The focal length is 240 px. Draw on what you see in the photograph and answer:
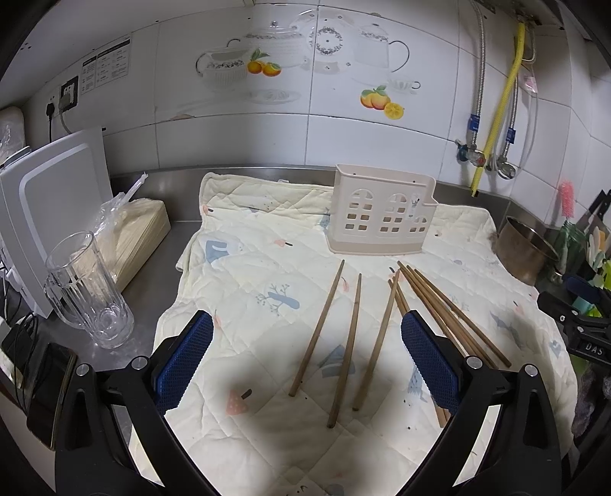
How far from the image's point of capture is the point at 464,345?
0.807ft

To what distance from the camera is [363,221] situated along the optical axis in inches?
14.81

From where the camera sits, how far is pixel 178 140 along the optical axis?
0.405 meters

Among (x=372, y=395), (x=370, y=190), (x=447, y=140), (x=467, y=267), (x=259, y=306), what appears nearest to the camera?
(x=372, y=395)

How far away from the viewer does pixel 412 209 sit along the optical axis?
0.367 metres

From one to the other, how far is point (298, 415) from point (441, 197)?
0.541 meters

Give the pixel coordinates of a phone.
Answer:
(49,393)

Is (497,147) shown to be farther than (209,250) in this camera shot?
Yes

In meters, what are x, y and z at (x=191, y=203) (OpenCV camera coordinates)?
(-0.250, -0.093, 0.458)

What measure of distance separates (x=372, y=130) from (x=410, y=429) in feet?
1.642

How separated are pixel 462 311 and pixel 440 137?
15.23 inches

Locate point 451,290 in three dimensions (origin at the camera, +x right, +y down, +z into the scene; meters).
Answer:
(0.243, 0.075, 0.340)

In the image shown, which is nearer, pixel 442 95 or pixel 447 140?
pixel 442 95

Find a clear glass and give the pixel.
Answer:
(88, 290)

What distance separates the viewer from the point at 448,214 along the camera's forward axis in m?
0.508

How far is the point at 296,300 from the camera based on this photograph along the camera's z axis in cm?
31.1

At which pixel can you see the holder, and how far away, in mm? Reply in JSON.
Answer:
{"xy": [382, 210], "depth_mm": 364}

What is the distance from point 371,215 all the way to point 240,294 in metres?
0.235

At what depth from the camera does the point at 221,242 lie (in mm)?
381

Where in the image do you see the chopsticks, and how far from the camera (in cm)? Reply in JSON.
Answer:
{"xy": [350, 341], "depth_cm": 26.1}

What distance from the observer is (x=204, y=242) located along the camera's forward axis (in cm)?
36.9
